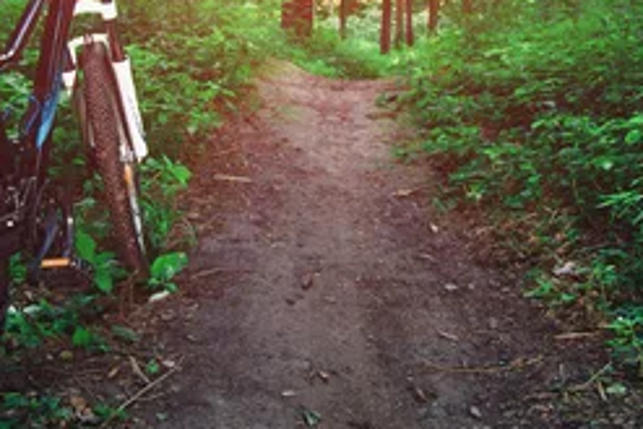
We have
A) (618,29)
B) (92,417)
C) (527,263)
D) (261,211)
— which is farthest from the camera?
(618,29)

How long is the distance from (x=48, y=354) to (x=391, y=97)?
641cm

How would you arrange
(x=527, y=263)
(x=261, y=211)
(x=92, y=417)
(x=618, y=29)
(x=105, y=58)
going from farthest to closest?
(x=618, y=29)
(x=261, y=211)
(x=527, y=263)
(x=105, y=58)
(x=92, y=417)

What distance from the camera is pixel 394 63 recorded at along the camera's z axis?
567 inches

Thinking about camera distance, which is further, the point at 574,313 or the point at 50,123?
the point at 574,313

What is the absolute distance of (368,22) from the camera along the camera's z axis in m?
35.3

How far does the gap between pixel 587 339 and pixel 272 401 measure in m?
1.47

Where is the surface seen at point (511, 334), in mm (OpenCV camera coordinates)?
(914, 547, 3494)

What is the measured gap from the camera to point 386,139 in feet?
22.7

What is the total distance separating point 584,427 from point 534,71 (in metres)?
3.99

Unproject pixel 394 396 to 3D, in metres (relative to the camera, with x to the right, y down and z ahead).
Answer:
(0.29, 0.72, 3.00)

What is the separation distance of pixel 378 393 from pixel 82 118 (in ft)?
6.12

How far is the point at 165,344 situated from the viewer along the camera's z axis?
322 cm

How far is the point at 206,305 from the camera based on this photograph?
3.58 metres

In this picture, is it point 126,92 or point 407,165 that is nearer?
point 126,92

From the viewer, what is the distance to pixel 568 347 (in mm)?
3265

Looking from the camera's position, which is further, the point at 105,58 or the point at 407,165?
the point at 407,165

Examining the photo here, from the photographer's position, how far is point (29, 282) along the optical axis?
125 inches

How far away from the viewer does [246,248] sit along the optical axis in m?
4.28

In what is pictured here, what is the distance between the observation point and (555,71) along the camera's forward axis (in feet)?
18.9

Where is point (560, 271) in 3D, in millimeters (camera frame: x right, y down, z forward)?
(1281, 275, 3827)

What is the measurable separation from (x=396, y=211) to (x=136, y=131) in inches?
88.4

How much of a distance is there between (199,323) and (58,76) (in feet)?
4.44
